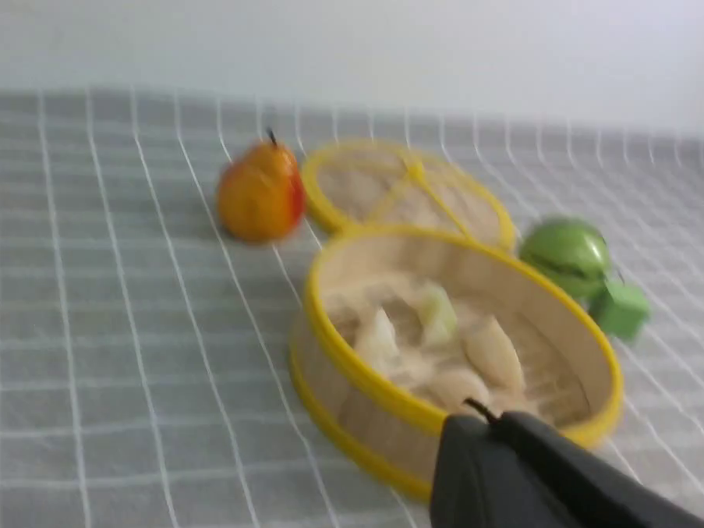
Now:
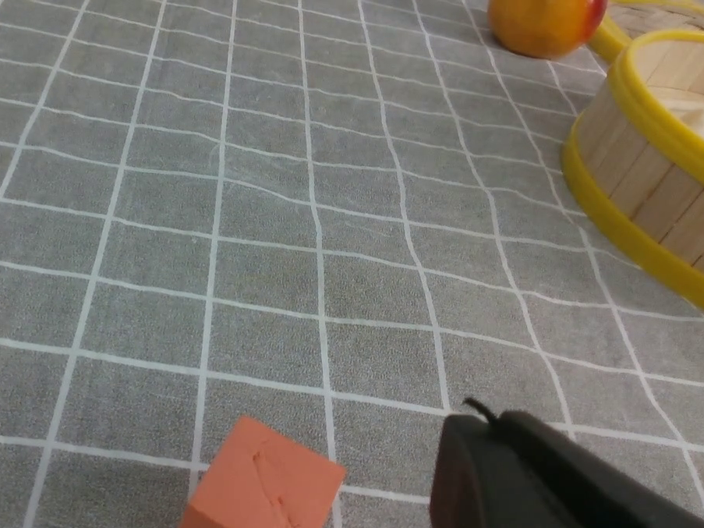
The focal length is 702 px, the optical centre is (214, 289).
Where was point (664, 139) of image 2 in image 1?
[345, 369]
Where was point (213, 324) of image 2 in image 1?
out of view
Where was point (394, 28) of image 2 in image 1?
[144, 242]
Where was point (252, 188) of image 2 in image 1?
[25, 484]
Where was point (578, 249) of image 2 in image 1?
[303, 463]
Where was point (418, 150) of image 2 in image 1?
[170, 387]
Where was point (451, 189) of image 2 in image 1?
[200, 425]
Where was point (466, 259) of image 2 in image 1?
[215, 502]
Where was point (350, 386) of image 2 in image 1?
out of view
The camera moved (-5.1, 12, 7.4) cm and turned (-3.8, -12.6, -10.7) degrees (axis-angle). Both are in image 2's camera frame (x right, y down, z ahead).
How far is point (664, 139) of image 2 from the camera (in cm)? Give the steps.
In image 1: (345, 369)
Lens distortion: small
With the camera's turn undone = (345, 369) rotated by (3.8, 12.6, 10.7) degrees = (498, 365)
Disparity in y = 365 - 139 = 226 px
Pixels from centre = 365 - 289 = 76 px
Depth = (focal length · move down - pixels from centre · move ahead) / disparity = (702 · 12 - 76 · 7.4) / 226 = (8424 - 562.4) / 226 = 7861.6 / 226 = 34.8 cm
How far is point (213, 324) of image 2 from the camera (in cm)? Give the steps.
In image 1: out of view, so can't triangulate
Depth by eye ≈ 27.8 cm
